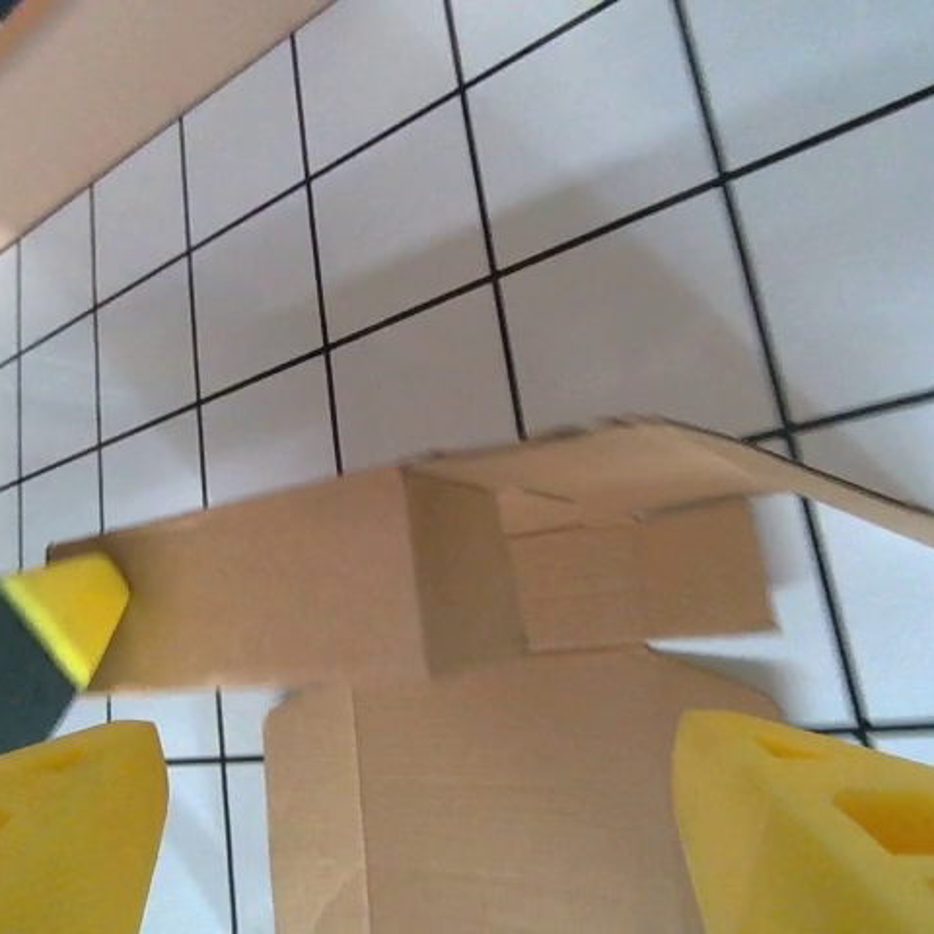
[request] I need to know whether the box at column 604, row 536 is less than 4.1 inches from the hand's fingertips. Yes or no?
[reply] No.
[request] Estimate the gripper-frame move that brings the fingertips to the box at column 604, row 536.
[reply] 3.0 inches right, then 3.3 inches down, then 7.5 inches forward.
